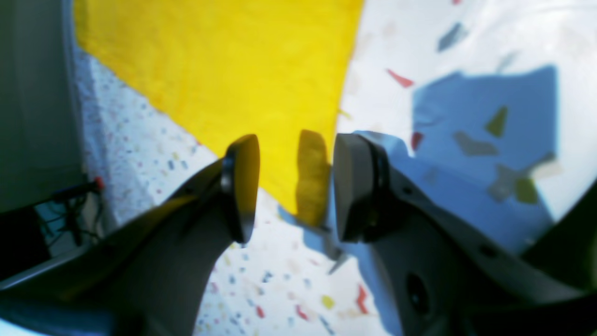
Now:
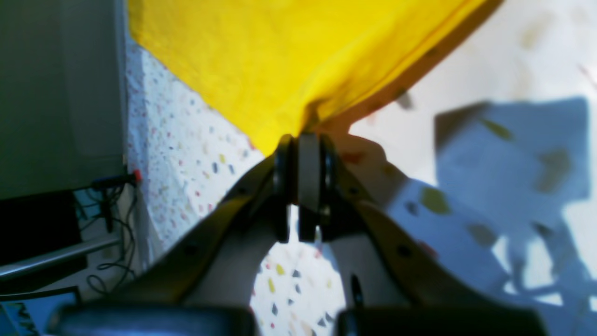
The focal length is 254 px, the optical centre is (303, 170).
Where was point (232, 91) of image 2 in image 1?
[175, 94]
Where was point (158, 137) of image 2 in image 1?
[116, 142]
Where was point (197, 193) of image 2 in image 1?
[158, 191]
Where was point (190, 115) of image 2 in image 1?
[142, 118]
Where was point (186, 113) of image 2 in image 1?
[139, 117]
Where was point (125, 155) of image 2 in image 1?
[84, 163]
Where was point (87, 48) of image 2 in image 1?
[30, 57]
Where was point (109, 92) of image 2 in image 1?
[59, 100]
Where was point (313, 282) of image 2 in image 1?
[257, 250]
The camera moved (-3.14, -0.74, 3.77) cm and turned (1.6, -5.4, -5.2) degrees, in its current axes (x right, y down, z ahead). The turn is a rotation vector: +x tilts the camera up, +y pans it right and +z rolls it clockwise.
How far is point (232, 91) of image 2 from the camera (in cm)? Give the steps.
In image 1: (175, 94)
Lens distortion: small
Without the rotation = (175, 94) rotated by (-1.6, 5.4, 5.2) degrees = (211, 95)
Shift in x = 211 - 232 = -21 px
Pixels from centre = 211 - 303 = -92 px
Depth = (focal length * move right - pixels from centre * move ahead) / shift = (254 * (-3.14) - (-92) * 3.77) / (-21) = (-797.56 - (-346.84)) / (-21) = -450.72 / (-21) = 21.5 cm
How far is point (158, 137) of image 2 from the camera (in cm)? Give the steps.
In image 1: (116, 142)
Lens distortion: small
Without the rotation = (116, 142) rotated by (-1.6, 5.4, 5.2) degrees = (154, 136)
Shift in x = 154 - 158 = -4 px, too small to triangulate
Depth by eye ≈ 44.7 cm
